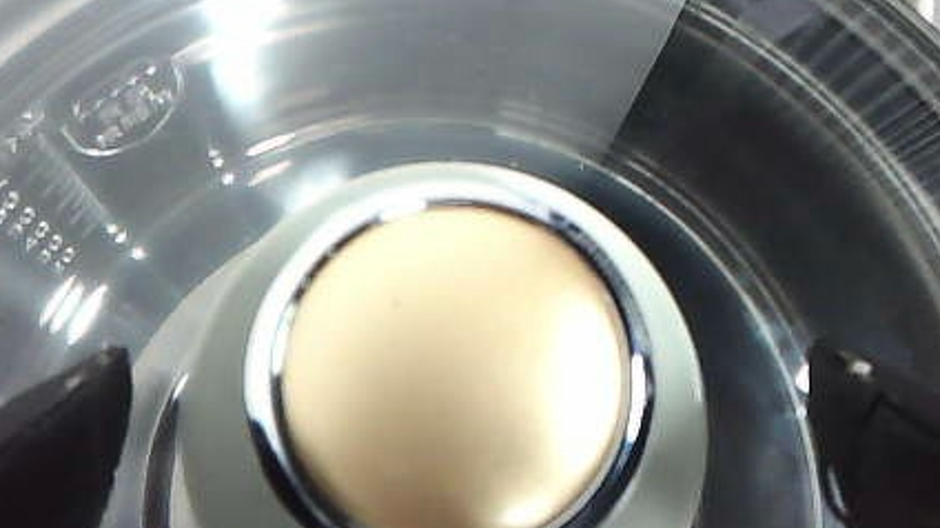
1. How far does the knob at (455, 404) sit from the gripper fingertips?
2.0 cm.
